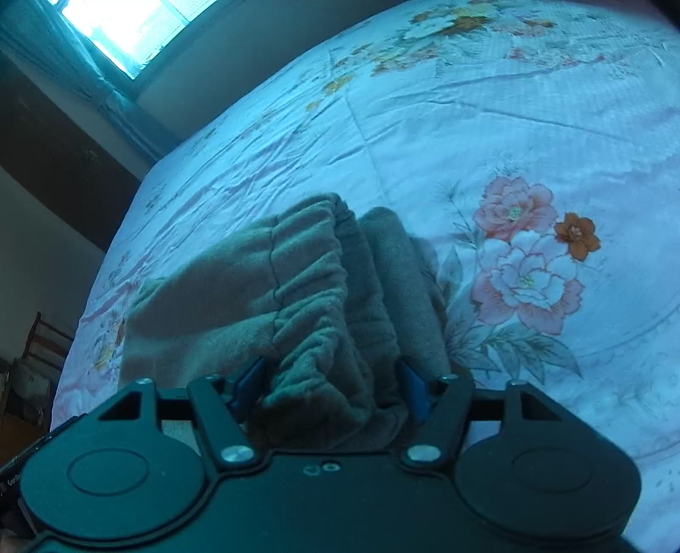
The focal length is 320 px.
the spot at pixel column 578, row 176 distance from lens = 15.5 cm.
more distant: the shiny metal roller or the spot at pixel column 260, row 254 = Not found.
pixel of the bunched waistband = column 314, row 306
